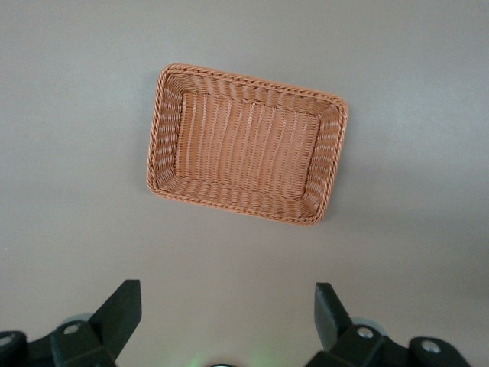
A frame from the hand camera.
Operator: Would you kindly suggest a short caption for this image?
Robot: Empty basket before a robot gripper
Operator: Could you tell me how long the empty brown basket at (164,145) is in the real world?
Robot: 346 mm
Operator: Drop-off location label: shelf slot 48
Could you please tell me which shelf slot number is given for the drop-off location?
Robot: The drop-off location is shelf slot 48.
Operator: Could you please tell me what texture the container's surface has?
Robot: A woven, wicker-like texture
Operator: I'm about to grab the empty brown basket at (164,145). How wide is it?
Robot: 243 mm
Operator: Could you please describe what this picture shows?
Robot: An empty, rectangular brown woven basket sits on a plain grey surface, with two black gripper fingers visible along the bottom edge.
